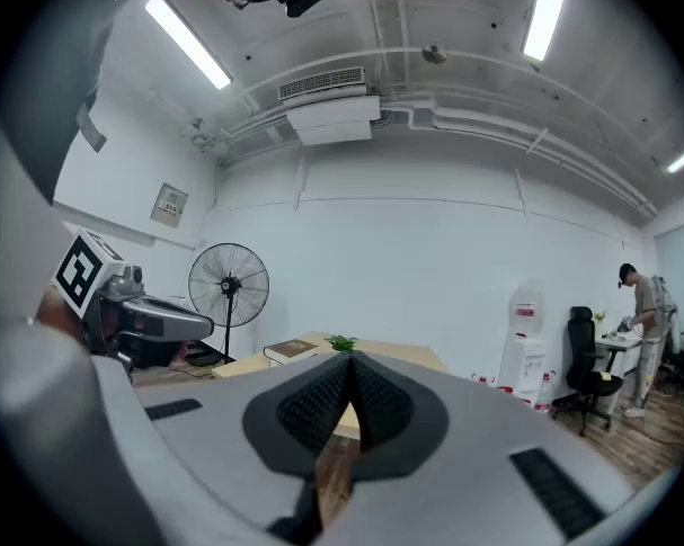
Prompt: Distance of the spot at x=498, y=248 from the lens?
Response: About 4.1 ft.

Prompt: Tell me the distance from the viewpoint to the spot at x=225, y=213.
Response: Somewhere near 7.4 ft.

Prompt: What's the range from the camera to the spot at x=385, y=291?
Response: Approximately 4.8 ft.

Prompt: Please verify whether the lens is less than 1.9 ft from the spot at x=482, y=331. Yes or no?
Response: No

